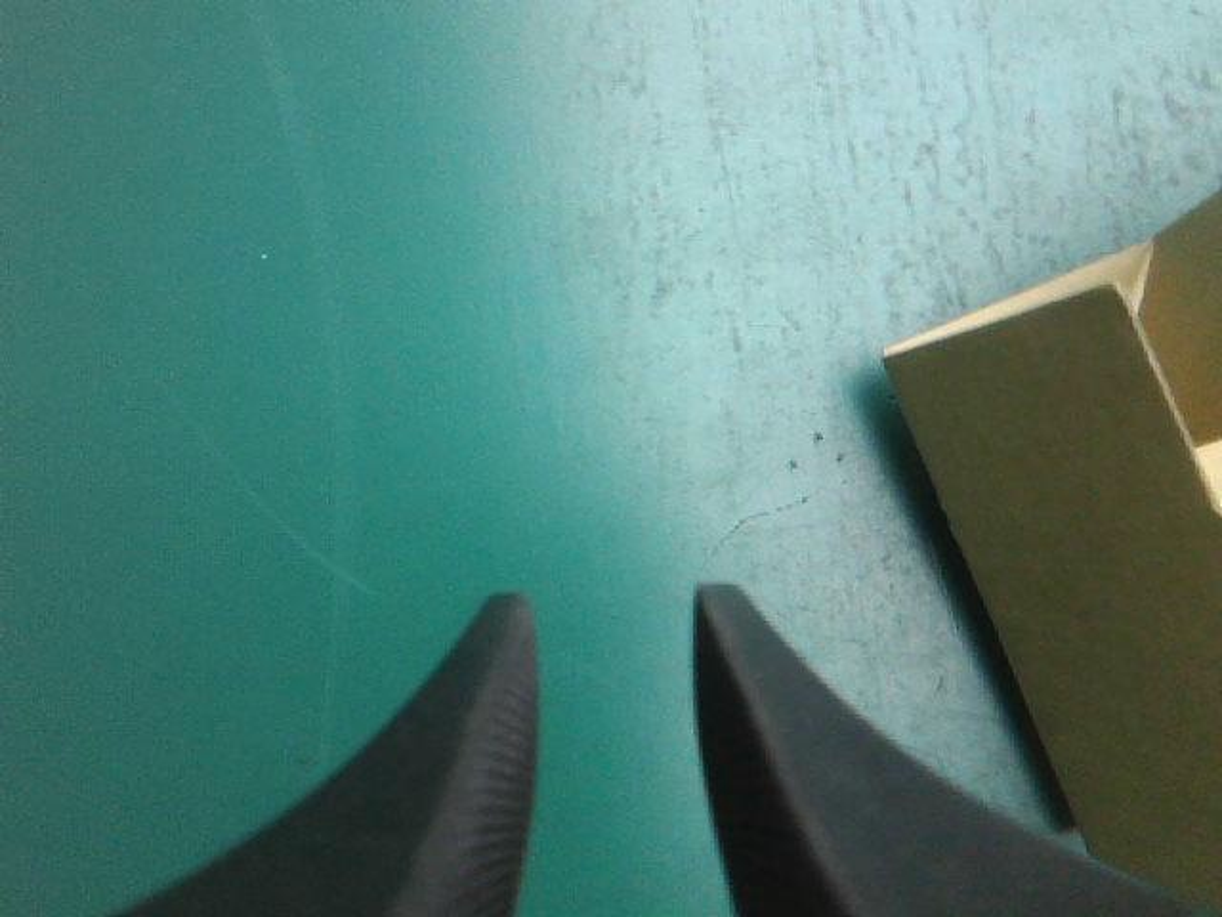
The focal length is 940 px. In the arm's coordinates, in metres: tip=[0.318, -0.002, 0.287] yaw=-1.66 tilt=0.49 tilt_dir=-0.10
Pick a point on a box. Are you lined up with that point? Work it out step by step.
Box: pixel (1089, 554)
Spot straight below the gripper: (606, 574)
Error right in the picture: about 0.139 m
Error up in the picture: about 0.005 m
Picture right, in the arm's axes = (cos(yaw), sin(yaw)) = (cos(-1.66), sin(-1.66)) = (-0.089, -0.996)
Picture up, in the arm's axes = (-sin(yaw), cos(yaw)) = (0.996, -0.089)
Move = error right * picture right + error up * picture up = 0.139 * (-0.089, -0.996) + 0.005 * (0.996, -0.089) = (-0.007, -0.139) m
New position = tip + move = (0.318, -0.002) + (-0.007, -0.139) = (0.311, -0.141) m
Length of the move = sqrt((-0.007)^2 + (-0.139)^2) = 0.139 m
Lined up (within 0.02 m)? 0.139 >= 0.02, so no
